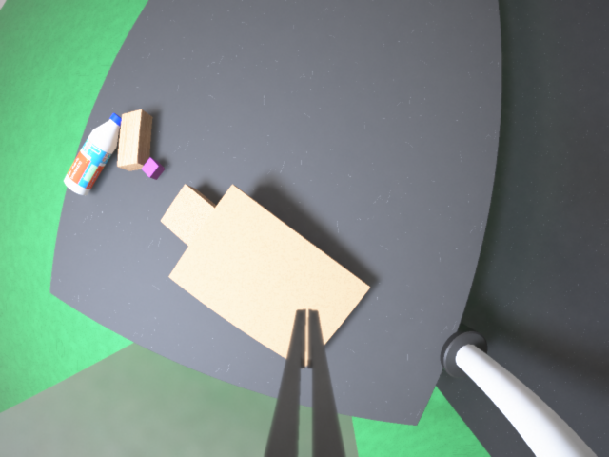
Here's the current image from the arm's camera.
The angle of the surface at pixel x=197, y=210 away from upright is 90 deg.
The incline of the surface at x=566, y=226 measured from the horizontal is 90 deg.
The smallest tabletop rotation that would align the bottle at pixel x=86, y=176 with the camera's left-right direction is 53 deg.
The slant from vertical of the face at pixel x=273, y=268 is 80 deg.
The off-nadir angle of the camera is 3 deg.
